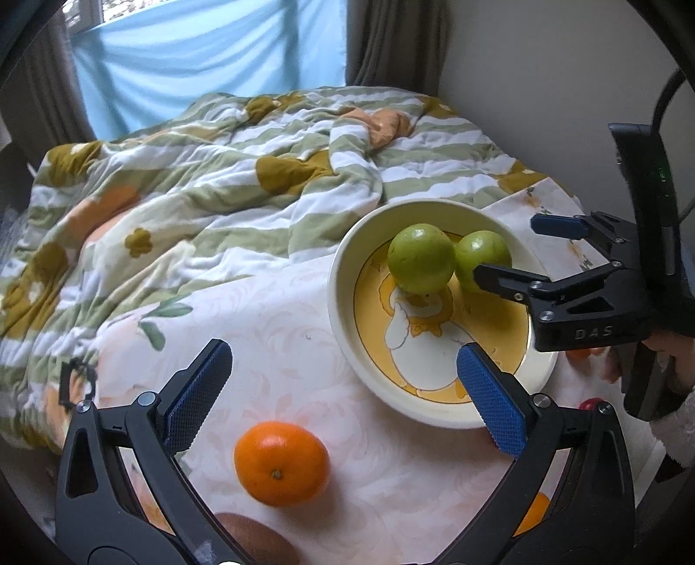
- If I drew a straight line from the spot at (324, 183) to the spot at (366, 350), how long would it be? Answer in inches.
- 15.0 inches.
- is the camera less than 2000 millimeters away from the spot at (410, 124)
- Yes.
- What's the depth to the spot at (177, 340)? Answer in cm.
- 18.6 centimeters.
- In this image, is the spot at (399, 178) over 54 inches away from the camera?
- No.
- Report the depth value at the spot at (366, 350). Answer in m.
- 0.184 meters.
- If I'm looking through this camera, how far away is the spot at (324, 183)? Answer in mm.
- 493 millimeters.
